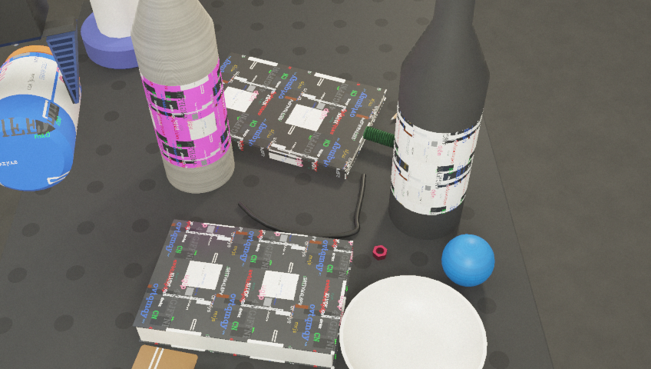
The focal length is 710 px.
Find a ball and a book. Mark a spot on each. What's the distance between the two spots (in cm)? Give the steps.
Ball: pixel (467, 260), depth ≈ 65.4 cm
Book: pixel (248, 294), depth ≈ 65.1 cm
Difference across the image ≈ 20.3 cm
Depth difference = 65.4 − 65.1 = 0.3 cm
Total distance = √(difference across the image² + depth difference²) = √(20.3² + 0.3²) = 20.3 cm
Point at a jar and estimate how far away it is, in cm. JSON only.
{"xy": [35, 121], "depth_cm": 54.0}
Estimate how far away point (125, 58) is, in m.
0.90
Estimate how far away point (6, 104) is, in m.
0.55
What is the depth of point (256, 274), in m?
0.67
